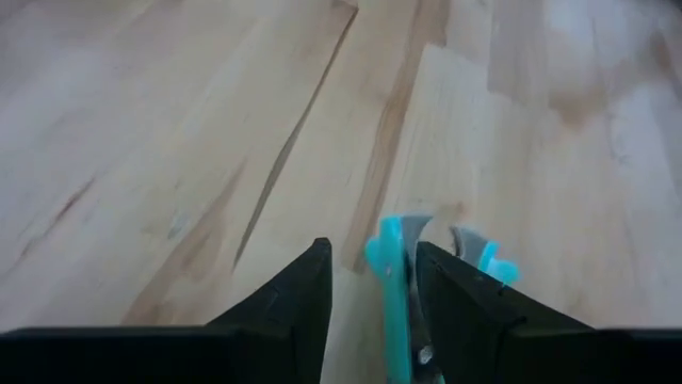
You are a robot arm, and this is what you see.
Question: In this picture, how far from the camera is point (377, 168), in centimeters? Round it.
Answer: 18

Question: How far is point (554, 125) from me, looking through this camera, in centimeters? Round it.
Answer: 25

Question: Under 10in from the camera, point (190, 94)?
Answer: Yes.

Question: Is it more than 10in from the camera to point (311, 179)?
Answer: No.

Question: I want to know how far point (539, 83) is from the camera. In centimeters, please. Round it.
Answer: 28

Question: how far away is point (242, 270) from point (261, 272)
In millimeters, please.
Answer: 7

